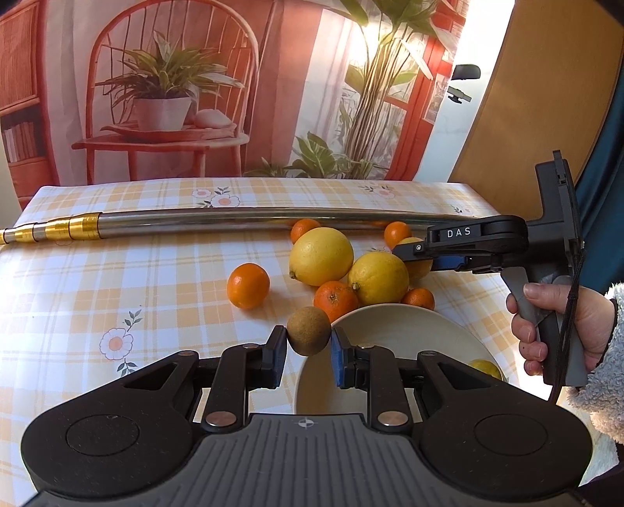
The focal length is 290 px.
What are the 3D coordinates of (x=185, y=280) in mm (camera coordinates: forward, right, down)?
(261, -115, 16)

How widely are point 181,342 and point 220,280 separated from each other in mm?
76

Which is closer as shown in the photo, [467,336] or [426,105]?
[467,336]

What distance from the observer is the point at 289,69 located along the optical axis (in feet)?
1.828

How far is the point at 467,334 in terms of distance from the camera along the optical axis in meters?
0.243

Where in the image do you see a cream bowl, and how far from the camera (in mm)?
(390, 311), 252 mm

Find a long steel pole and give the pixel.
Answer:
(234,222)

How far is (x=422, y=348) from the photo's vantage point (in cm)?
25.0

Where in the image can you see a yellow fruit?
[485, 368]

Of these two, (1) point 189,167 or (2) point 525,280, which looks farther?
(1) point 189,167

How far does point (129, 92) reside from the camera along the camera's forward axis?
0.487 m

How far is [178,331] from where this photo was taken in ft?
0.726

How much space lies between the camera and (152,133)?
578mm

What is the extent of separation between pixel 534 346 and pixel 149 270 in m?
0.354

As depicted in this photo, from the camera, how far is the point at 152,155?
2.019ft

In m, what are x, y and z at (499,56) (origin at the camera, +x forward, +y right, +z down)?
(0.440, 0.452, -0.487)

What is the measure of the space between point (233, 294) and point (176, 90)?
554 millimetres

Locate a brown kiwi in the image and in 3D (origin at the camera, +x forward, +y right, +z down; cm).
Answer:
(308,330), at (14.4, 0.1, 3.3)

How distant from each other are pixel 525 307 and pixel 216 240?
31.2 cm

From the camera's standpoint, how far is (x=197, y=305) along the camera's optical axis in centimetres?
24.5

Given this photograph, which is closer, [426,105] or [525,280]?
[525,280]
